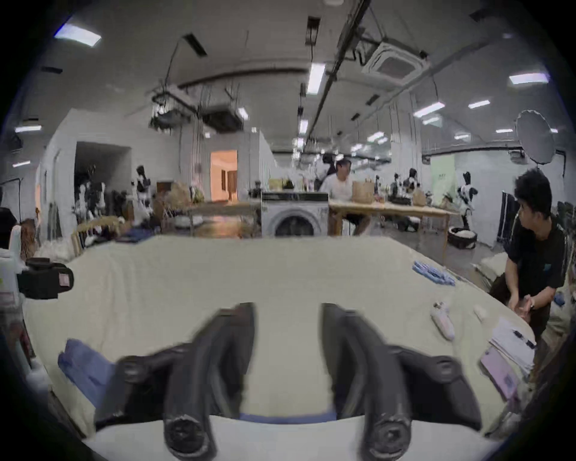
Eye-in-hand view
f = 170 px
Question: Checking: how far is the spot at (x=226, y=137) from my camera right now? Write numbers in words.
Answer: five hundred sixty-four centimetres

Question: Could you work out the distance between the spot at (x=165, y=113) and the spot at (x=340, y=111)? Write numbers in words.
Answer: six hundred ninety-two centimetres

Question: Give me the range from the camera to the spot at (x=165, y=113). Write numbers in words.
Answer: three hundred fifty-six centimetres

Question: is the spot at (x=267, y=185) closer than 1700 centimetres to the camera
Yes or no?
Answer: yes

